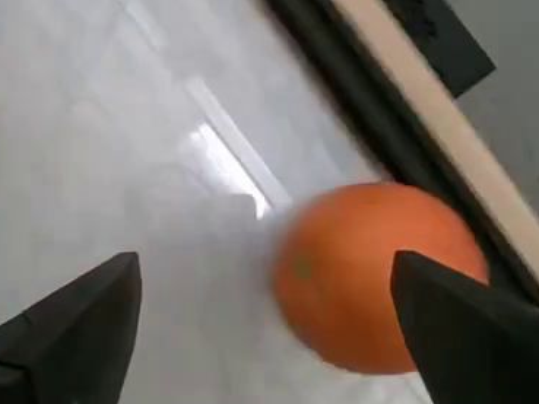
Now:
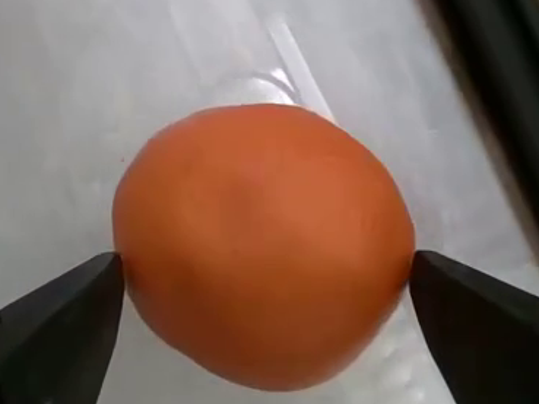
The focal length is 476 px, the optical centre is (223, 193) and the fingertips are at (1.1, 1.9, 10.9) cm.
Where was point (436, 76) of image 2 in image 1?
[334, 131]
